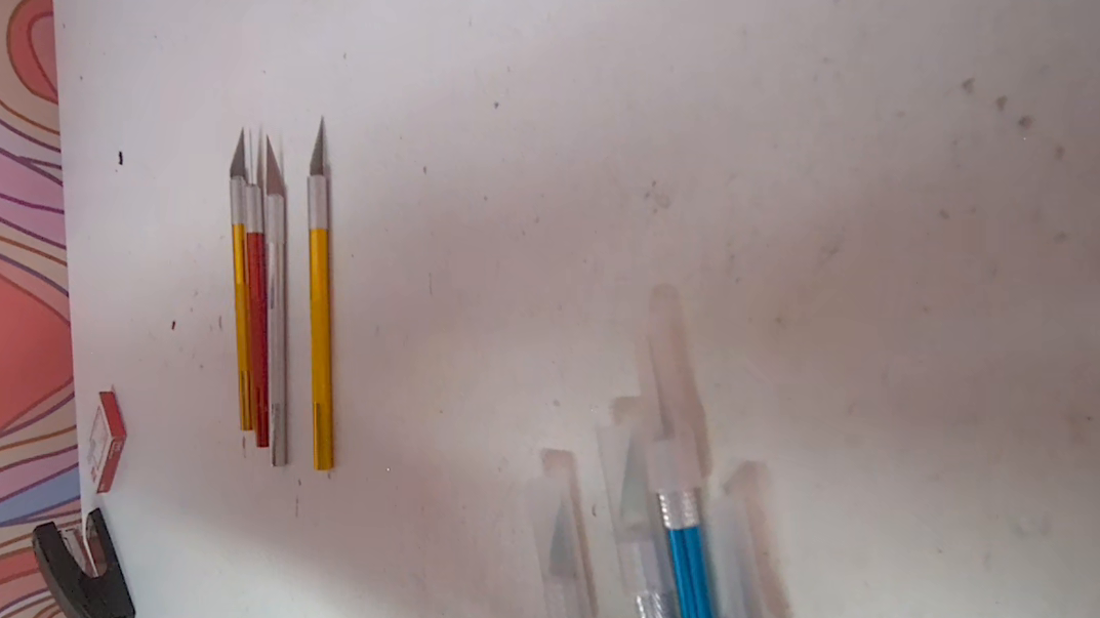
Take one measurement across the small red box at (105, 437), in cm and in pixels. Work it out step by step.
Physical size ≈ 7.3 cm
Opposite edges: (93, 488), (116, 397)
Size in pixels = √((116 - 93)² + (488 - 397)²) = 94 px
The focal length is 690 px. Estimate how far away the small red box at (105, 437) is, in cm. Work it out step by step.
Depth = focal length · physical size / size in pixels = 690 · 7.3 / 94 = 53.6 cm
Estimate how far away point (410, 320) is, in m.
0.25
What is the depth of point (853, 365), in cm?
14.3
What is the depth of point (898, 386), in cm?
13.7
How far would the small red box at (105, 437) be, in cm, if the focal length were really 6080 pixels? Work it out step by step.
Depth = focal length · physical size / size in pixels = 6080 · 7.3 / 94 = 472.2 cm
